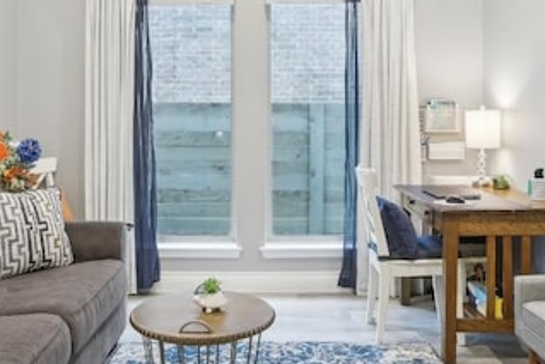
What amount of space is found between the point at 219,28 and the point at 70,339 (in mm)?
2585

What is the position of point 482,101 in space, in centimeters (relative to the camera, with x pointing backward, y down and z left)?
(-413, -59, -153)

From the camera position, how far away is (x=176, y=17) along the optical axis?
4.14 m

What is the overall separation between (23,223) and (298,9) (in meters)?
2.42

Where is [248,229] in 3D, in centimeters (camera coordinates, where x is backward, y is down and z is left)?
(-424, 34, 18)

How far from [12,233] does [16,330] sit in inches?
34.9

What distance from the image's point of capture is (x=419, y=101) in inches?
162

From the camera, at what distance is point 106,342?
286cm

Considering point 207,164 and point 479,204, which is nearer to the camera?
point 479,204

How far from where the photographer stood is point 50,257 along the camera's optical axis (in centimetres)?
293

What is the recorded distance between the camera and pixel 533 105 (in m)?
3.33

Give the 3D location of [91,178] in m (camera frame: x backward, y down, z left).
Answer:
(-4.05, -0.03, 1.29)

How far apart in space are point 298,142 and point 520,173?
155 centimetres

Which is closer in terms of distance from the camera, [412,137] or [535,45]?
[535,45]

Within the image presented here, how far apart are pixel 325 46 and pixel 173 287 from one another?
2.10 metres

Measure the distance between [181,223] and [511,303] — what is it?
2334mm

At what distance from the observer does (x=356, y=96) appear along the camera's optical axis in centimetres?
403

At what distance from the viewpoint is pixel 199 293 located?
231cm

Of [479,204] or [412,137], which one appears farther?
[412,137]

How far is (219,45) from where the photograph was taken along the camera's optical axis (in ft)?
13.7

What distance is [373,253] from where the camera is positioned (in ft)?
11.6
